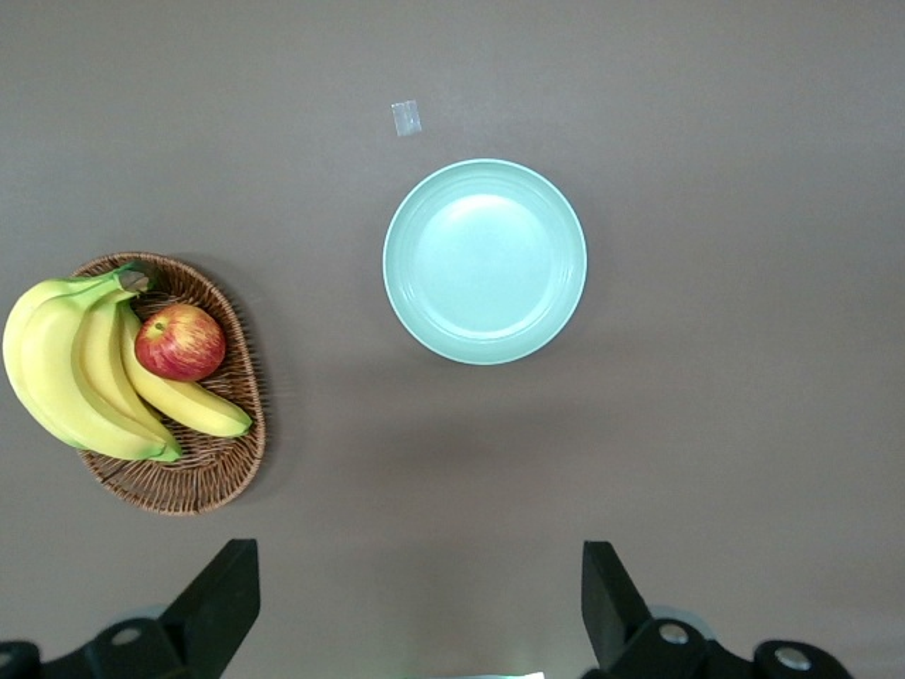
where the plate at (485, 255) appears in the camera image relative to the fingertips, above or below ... above
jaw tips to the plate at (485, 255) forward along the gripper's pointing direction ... 39.5 cm
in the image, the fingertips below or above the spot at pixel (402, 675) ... above
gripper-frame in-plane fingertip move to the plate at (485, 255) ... right: 3.8 cm, up: 11.8 cm
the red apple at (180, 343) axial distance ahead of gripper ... 34.4 cm
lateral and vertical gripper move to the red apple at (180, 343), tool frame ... left: 24.6 cm, up: 3.5 cm
